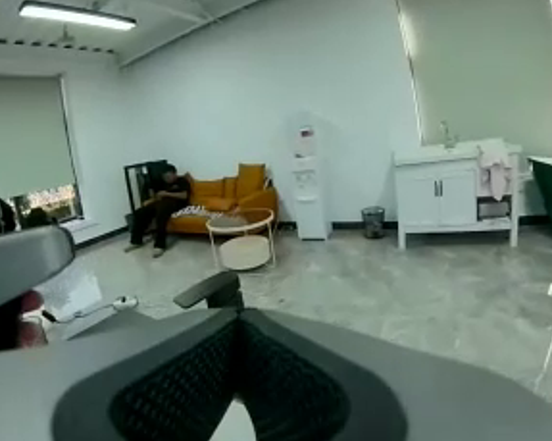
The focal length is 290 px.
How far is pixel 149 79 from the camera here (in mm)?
3515

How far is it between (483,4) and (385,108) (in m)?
1.333

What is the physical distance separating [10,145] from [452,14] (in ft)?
16.476

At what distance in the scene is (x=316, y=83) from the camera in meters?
2.671

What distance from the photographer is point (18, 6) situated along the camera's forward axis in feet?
5.187

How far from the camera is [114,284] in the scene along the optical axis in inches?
94.17

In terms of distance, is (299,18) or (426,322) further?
(299,18)

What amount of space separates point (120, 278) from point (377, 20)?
3461 mm

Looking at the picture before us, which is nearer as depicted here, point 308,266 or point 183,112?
point 308,266

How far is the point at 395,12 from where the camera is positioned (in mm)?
2144

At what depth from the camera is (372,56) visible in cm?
238.0

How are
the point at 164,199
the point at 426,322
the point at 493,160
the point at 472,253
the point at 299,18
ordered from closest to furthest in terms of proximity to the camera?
the point at 426,322
the point at 493,160
the point at 472,253
the point at 299,18
the point at 164,199

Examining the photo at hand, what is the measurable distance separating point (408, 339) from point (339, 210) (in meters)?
1.749

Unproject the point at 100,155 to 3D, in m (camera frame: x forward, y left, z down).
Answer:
(3.545, 2.480, -0.862)

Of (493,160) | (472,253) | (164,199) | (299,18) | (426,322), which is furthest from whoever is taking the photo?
(164,199)

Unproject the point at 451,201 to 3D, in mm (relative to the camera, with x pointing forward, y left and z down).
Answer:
(2101, -1363, -109)

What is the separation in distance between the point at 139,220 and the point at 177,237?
0.526 m

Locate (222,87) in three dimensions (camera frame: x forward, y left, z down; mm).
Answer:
(3108, 626, -1566)

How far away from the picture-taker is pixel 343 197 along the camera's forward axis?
2959 millimetres

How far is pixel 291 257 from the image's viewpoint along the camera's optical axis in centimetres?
262.0

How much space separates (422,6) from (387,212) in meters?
1.980

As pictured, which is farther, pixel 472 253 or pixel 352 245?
pixel 352 245

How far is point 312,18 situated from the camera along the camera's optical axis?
2442 mm
